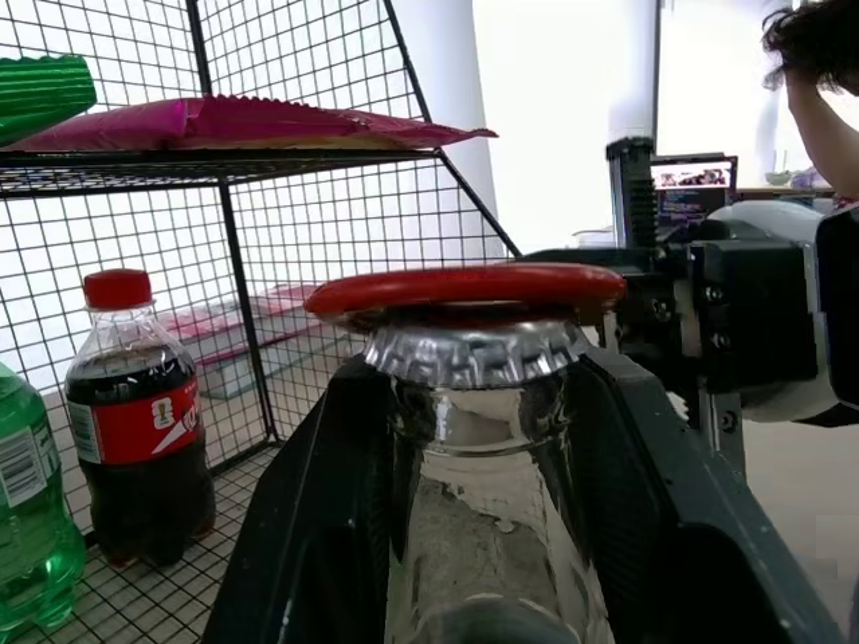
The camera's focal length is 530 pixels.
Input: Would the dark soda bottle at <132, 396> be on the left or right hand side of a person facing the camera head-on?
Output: right
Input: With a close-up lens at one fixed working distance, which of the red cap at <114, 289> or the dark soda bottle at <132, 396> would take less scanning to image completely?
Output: the red cap
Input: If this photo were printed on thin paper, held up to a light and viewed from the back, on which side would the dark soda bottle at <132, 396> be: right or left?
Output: right
